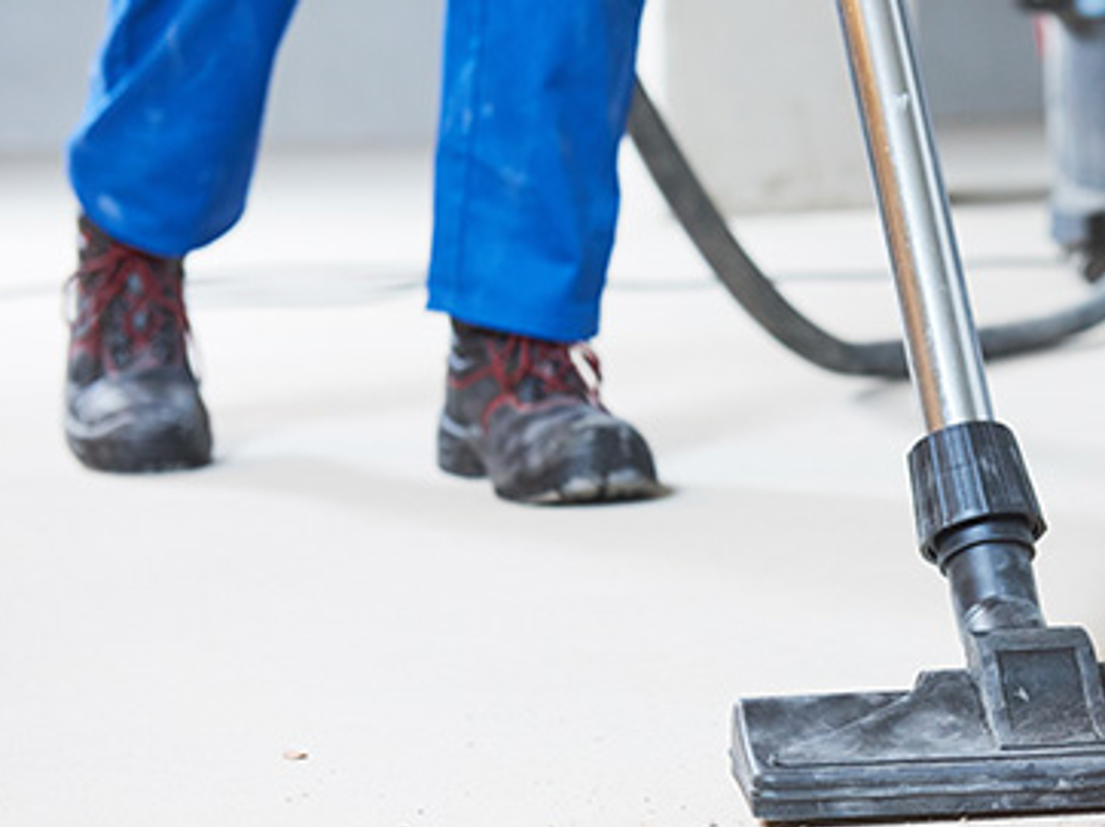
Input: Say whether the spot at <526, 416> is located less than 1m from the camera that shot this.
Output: Nope
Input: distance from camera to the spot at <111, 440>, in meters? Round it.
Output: 2.7m
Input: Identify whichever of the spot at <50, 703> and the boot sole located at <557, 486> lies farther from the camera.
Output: The boot sole located at <557, 486>
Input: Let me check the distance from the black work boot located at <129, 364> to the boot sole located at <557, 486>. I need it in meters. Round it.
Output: 0.5m
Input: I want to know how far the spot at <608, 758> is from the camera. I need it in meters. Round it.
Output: 2.0m
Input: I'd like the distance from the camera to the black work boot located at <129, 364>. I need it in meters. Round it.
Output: 2.8m
